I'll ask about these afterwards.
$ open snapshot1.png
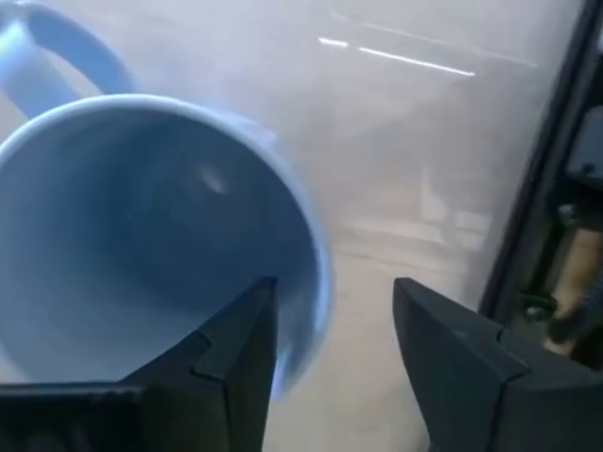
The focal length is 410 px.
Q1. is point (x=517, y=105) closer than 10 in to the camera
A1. Yes

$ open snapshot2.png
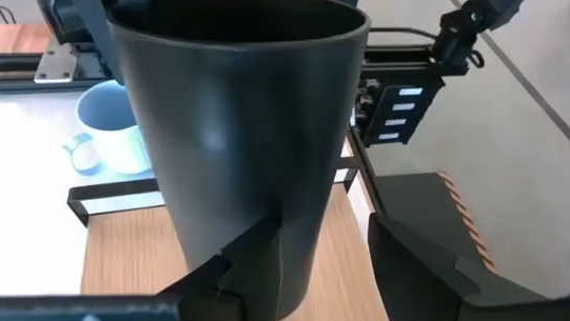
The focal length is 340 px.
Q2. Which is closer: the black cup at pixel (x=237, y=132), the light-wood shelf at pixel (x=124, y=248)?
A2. black cup

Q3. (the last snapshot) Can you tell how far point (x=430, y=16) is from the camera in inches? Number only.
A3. 100.1

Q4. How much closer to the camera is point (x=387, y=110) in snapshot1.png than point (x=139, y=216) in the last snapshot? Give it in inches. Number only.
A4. 3.4

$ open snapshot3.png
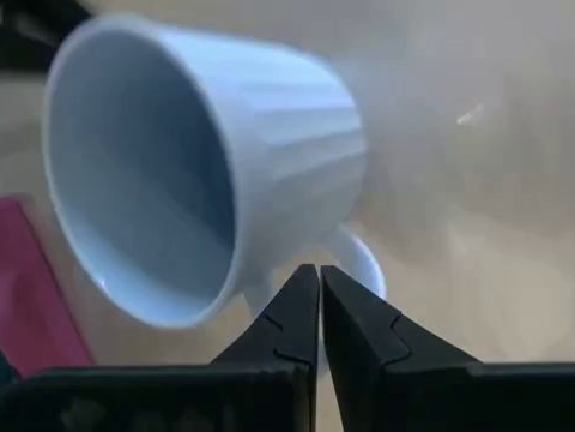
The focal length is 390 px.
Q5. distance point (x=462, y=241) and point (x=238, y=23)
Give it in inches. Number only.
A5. 5.6

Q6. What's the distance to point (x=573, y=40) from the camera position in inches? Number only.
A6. 4.8

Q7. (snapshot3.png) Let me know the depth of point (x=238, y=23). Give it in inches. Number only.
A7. 7.3

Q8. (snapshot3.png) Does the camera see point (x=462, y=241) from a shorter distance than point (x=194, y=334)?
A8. Yes

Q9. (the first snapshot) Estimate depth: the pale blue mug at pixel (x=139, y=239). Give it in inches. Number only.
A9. 6.3

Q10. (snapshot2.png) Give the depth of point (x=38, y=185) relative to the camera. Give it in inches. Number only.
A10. 17.6

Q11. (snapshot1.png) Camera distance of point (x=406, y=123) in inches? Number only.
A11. 7.0

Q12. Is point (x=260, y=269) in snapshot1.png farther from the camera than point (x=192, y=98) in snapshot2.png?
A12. Yes

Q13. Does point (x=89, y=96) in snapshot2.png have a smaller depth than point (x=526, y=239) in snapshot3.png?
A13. No

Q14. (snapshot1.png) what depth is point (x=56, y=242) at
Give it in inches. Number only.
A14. 4.6

